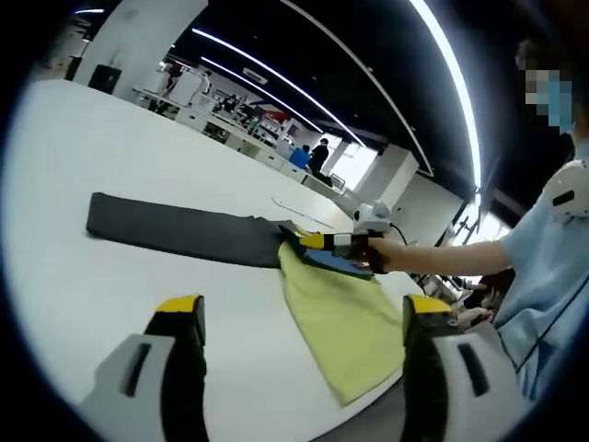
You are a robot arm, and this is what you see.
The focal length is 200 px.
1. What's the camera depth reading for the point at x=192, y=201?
Roughly 12.6 inches
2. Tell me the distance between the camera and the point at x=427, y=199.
Roughly 172.2 inches
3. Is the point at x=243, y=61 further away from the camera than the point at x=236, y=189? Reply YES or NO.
YES
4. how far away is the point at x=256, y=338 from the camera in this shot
Roughly 6.7 inches
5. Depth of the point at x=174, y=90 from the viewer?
Roughly 55.4 inches
